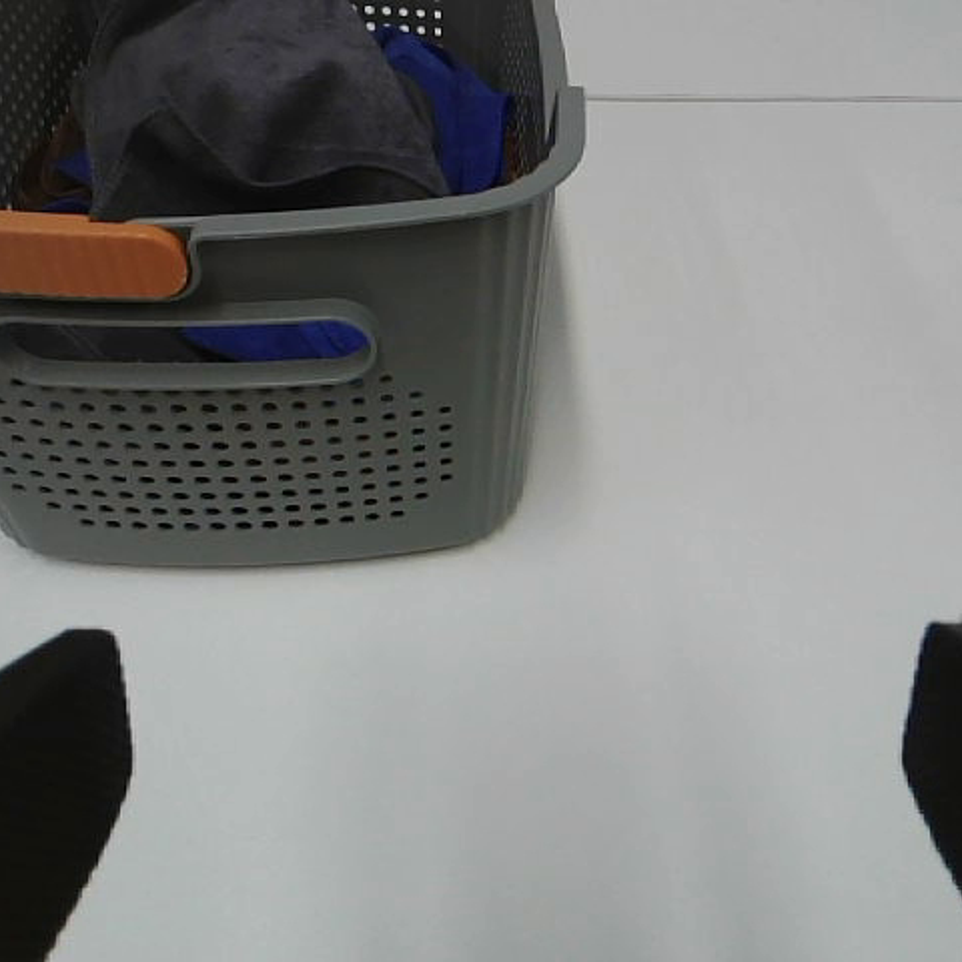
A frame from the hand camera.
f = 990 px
1. To get my fingers lined up with the grey perforated basket seen at (265, 429), which way and how far do I move sideways in mm?
left by 87 millimetres
2. Forward gap along the approach axis between gripper tips and the grey perforated basket seen at (265, 429) in mm?
231 millimetres
